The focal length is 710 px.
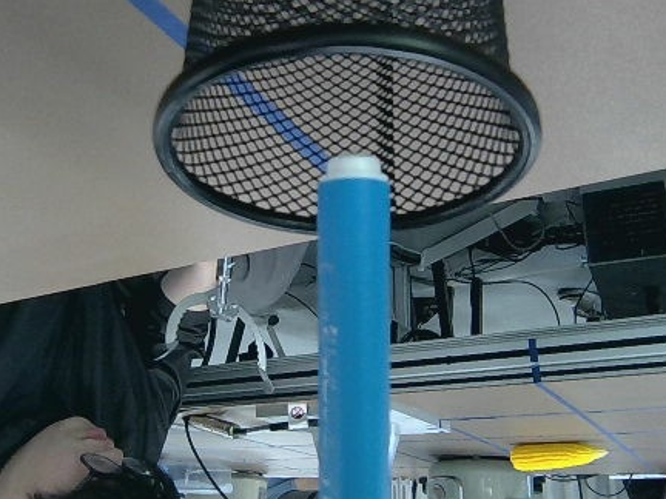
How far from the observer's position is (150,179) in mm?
391

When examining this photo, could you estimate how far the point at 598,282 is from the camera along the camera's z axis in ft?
5.134

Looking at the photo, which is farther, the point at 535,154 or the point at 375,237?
the point at 535,154

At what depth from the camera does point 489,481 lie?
5.575ft

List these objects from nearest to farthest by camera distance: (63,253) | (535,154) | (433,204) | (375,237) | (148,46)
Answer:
1. (375,237)
2. (535,154)
3. (433,204)
4. (148,46)
5. (63,253)

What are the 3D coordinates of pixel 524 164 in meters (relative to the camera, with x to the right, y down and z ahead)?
(0.047, -0.021, 0.180)

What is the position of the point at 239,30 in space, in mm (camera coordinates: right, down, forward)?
(-20, -47, 153)

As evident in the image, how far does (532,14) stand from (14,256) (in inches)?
15.47

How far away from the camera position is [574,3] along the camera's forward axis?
0.869 ft

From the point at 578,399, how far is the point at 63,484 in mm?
758

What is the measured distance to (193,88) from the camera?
0.146m

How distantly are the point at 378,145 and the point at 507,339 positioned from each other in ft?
2.866

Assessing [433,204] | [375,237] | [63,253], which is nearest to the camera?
[375,237]

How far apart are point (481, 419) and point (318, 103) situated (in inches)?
46.10

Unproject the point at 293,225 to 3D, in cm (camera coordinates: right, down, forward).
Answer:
(-1.2, -0.7, 22.0)

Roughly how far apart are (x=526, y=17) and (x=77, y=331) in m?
0.941

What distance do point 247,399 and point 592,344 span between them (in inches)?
22.58

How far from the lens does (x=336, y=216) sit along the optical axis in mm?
138

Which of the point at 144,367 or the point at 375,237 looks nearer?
the point at 375,237

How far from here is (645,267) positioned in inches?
58.62

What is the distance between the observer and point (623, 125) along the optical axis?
0.340 m

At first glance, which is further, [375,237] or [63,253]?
[63,253]

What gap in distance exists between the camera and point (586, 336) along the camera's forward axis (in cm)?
99.8
